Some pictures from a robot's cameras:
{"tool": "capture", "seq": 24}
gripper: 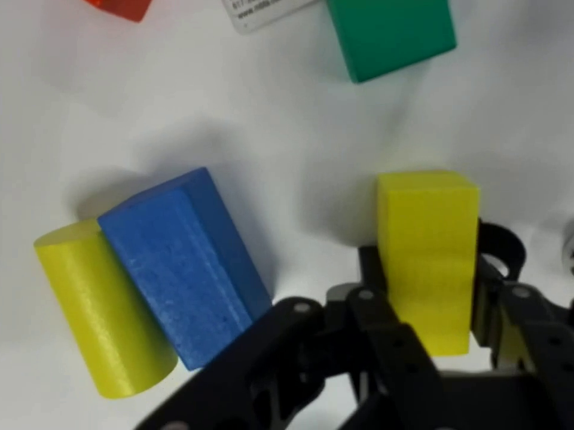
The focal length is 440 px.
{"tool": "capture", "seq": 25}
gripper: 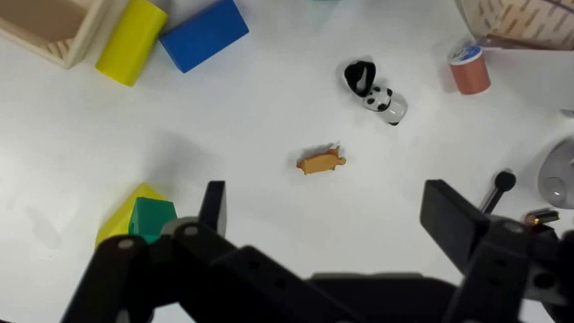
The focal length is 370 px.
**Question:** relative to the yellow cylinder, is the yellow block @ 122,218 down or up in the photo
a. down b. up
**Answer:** a

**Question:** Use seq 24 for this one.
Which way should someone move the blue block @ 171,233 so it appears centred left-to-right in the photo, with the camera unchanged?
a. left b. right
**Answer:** b

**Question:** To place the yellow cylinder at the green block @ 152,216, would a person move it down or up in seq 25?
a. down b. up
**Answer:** a

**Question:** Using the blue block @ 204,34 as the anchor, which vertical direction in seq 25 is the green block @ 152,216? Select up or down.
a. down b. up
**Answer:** a

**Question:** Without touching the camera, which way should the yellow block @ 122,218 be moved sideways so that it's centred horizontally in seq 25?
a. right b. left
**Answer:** a

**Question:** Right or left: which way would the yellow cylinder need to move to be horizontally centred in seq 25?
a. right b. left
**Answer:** a

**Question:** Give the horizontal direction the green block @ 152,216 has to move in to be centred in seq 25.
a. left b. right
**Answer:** b

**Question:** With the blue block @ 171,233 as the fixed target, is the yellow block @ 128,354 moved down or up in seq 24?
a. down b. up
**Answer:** b

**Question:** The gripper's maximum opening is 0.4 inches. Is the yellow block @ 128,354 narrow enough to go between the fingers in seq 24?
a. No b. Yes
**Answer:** a

